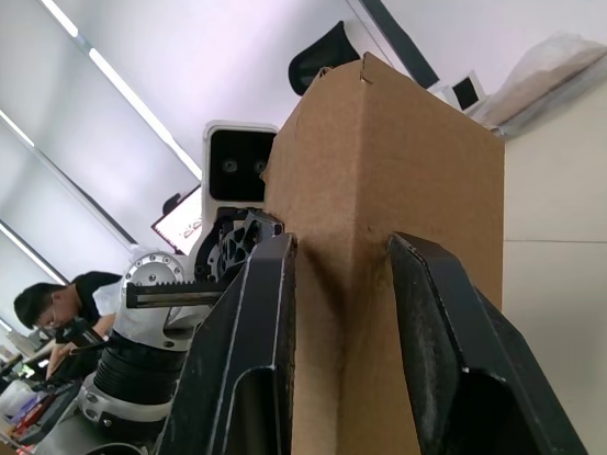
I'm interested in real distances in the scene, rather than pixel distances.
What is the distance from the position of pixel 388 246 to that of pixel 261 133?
0.141 m

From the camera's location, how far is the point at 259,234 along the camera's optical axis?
0.494ft

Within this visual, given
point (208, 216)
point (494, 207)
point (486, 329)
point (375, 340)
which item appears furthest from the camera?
point (208, 216)

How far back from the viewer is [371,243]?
0.098 meters

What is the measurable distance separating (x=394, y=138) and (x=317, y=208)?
26 mm

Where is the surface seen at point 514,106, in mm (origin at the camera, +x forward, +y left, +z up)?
(574, -286, 164)

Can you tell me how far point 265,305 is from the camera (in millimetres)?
68

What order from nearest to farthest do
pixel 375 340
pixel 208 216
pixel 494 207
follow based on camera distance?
1. pixel 375 340
2. pixel 494 207
3. pixel 208 216

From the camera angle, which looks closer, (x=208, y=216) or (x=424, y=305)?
(x=424, y=305)

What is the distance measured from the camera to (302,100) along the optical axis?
121mm

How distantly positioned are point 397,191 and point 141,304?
11.2cm

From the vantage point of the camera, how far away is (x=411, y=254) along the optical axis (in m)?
0.083

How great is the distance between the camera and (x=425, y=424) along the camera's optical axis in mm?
71

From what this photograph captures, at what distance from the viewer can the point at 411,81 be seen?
111 mm

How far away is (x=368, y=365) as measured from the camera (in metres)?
0.095

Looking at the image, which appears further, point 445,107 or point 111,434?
point 111,434

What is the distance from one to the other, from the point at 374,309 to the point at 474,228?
4.8cm

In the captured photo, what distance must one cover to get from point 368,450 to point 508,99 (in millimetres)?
613

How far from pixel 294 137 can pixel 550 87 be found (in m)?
0.564

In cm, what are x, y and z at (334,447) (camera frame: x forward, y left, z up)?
(9.1, -0.6, -4.6)

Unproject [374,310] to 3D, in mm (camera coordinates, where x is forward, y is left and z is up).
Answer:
(97, -16, -19)

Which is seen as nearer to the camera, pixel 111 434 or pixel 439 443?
pixel 439 443

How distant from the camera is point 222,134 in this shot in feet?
0.715
